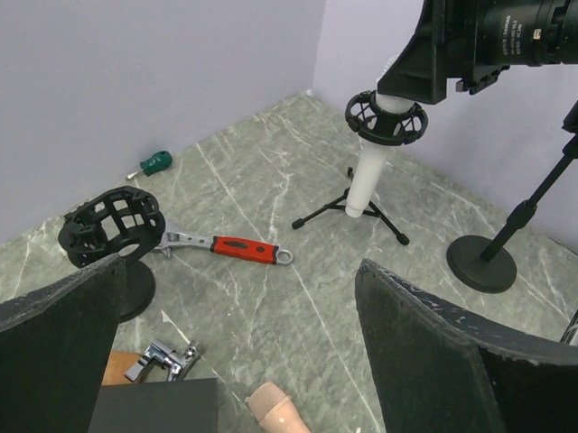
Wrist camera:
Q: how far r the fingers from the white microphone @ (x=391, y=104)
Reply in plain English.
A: Distance from the claw tips to the white microphone @ (x=391, y=104) is estimated at 34.8 centimetres.
